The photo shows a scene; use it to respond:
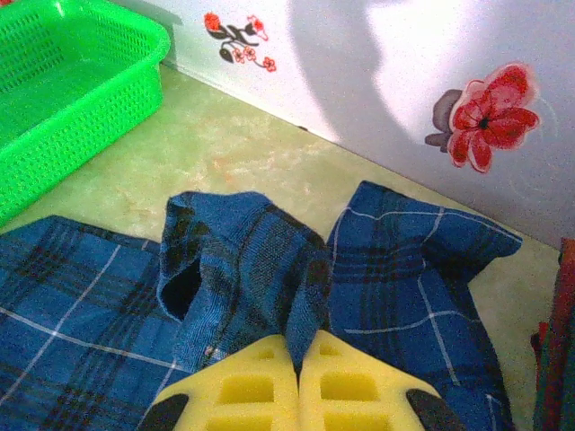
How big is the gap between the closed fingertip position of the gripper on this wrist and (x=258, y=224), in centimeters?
3.6

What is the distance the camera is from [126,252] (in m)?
0.38

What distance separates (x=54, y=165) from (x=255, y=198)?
40.7 cm

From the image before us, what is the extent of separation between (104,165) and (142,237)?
0.13 metres

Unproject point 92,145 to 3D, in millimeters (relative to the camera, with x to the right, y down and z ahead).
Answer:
(-249, -88, 436)

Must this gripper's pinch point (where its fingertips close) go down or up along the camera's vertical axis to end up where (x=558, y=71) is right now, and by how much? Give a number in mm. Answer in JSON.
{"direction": "up", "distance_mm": 149}

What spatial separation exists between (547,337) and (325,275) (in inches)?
9.38

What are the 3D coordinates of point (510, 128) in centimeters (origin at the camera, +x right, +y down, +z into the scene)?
(20.4, -8.1, 32.0)

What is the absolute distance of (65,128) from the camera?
0.38 meters

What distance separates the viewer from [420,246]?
32.8 cm

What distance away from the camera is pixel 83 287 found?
0.35 m

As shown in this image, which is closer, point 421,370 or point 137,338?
point 421,370

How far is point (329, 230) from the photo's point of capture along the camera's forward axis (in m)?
0.40

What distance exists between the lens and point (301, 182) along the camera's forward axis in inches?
17.05

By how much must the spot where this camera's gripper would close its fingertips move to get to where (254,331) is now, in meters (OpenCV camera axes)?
(-0.012, -0.004, 0.004)

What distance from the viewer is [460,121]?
345mm

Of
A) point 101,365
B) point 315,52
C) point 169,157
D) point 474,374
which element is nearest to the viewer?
point 474,374

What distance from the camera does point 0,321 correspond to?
1.081 ft

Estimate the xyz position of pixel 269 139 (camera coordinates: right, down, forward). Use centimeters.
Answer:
(-2.8, -10.3, 47.4)

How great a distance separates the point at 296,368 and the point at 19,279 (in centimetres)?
39.7

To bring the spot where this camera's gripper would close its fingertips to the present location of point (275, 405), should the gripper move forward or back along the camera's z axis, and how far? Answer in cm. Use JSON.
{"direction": "back", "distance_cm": 3.4}

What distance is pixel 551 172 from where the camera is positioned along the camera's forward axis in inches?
12.84

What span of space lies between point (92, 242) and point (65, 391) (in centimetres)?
14.9

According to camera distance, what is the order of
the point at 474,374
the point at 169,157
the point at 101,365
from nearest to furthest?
the point at 474,374
the point at 101,365
the point at 169,157

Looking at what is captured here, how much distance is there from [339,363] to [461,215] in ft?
0.97

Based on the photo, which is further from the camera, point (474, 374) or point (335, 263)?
point (335, 263)

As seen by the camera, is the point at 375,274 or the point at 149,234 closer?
the point at 375,274
